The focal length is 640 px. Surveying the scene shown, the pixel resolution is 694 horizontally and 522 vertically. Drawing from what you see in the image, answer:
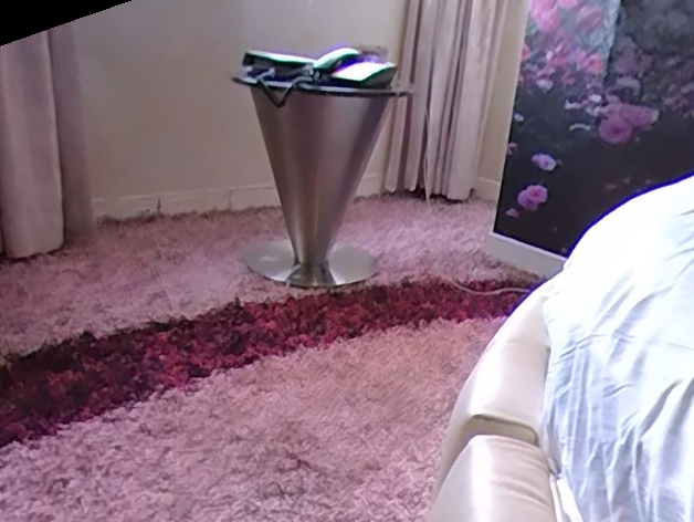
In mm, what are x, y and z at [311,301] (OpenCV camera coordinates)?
(-91, 102, 1620)

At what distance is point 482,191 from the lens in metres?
2.858

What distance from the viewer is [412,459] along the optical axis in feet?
3.483

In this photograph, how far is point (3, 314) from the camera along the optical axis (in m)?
1.395

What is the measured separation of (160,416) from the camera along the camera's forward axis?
1116mm

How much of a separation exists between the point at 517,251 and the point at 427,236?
381 mm

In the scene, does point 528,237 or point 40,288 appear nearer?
point 40,288

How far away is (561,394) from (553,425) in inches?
1.12

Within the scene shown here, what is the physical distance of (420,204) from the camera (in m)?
2.556

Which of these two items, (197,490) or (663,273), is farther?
(197,490)

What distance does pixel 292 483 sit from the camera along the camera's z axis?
98.7 cm

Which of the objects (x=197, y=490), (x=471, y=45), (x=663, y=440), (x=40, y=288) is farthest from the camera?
(x=471, y=45)

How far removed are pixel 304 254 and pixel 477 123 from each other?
1.286 m

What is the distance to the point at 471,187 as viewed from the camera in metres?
2.841

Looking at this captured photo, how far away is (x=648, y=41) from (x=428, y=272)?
33.24 inches

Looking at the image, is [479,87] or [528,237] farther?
[479,87]

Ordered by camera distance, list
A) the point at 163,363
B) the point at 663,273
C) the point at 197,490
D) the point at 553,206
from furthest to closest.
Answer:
the point at 553,206, the point at 163,363, the point at 197,490, the point at 663,273

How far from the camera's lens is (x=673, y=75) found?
1.692m

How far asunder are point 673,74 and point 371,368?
1140mm

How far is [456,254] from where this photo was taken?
2.075m

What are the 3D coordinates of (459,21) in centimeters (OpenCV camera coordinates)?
(46.6, -99.4, 265.8)

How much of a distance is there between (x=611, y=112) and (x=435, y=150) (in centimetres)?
112.7

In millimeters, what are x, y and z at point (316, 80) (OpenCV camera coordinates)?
(-76, -453, 1605)
